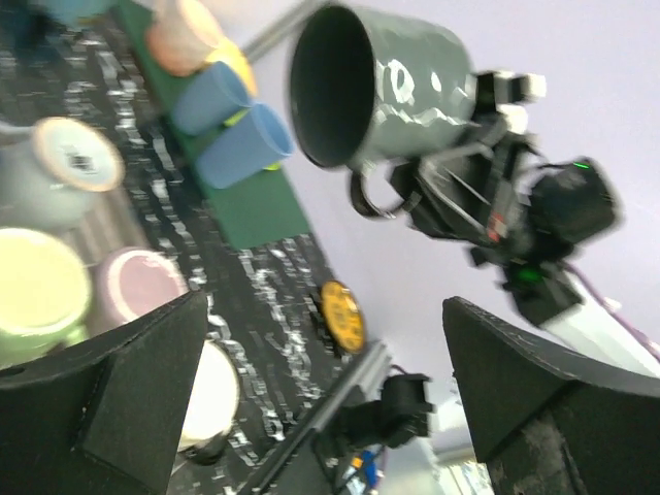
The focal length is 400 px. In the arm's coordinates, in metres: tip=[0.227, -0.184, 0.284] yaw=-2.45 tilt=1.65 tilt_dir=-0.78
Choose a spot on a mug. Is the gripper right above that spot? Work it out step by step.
Mug: at (58, 162)
Where the gripper would land: left of the image
Gap right in the image ≈ -0.088 m (measured parallel to the ground, though from here the point appears right of the landing spot)
Gap up in the image ≈ 0.165 m
Image right, in the arm's axes = (cos(yaw), sin(yaw)) = (cos(-2.45), sin(-2.45)) = (-0.770, -0.638)
Image up, in the arm's axes = (-sin(yaw), cos(yaw)) = (0.638, -0.770)
Move = gap right × image right + gap up × image up = -0.088 × (-0.770, -0.638) + 0.165 × (0.638, -0.770) = (0.173, -0.071) m
New position = tip + move = (0.227, -0.184) + (0.173, -0.071) = (0.400, -0.255) m
Distance to move = √(0.173² + (-0.071)²) = 0.187 m
Lined up (within 0.02 m)? 0.187 ≥ 0.02, so no
